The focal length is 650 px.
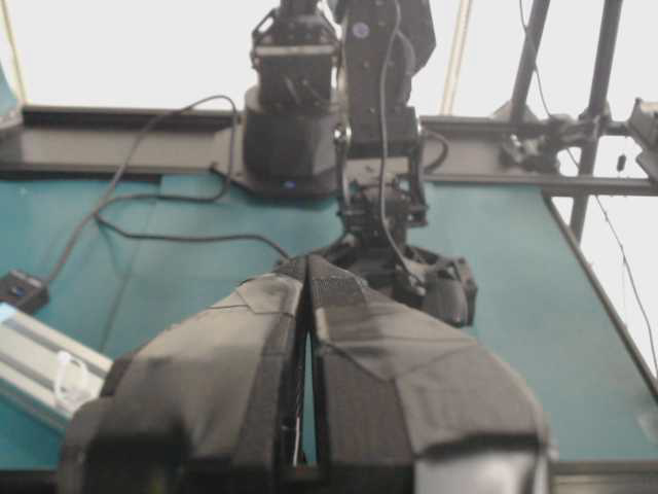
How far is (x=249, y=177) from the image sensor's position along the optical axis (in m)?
0.769

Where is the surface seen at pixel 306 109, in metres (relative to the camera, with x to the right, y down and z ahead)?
(-0.011, -0.148, 0.734)

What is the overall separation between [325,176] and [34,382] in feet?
1.308

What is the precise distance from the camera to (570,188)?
0.816m

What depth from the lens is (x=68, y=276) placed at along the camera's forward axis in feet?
2.097

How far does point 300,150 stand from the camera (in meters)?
0.749

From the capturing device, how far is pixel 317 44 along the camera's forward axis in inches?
27.33

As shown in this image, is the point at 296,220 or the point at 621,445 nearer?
the point at 621,445

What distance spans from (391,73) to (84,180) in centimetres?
45.5

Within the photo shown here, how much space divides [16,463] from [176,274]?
232 mm

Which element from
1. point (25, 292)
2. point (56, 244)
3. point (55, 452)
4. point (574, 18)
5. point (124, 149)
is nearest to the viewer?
point (55, 452)

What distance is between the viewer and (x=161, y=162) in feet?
2.672

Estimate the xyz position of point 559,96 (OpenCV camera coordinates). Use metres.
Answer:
(0.508, -0.304, 1.366)

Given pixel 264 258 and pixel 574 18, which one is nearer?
pixel 264 258

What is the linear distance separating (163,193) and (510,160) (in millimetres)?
449

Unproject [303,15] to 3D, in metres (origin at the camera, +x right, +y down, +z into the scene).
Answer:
(-0.014, -0.235, 0.680)

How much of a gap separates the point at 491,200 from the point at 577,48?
701 mm

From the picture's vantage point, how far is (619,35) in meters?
0.811

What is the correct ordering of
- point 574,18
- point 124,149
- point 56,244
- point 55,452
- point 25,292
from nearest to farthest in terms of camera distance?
point 55,452 < point 25,292 < point 56,244 < point 124,149 < point 574,18

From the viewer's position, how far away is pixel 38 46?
1.332 m

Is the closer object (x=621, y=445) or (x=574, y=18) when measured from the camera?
(x=621, y=445)

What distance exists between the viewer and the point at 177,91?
1403 millimetres

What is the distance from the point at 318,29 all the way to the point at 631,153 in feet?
1.659
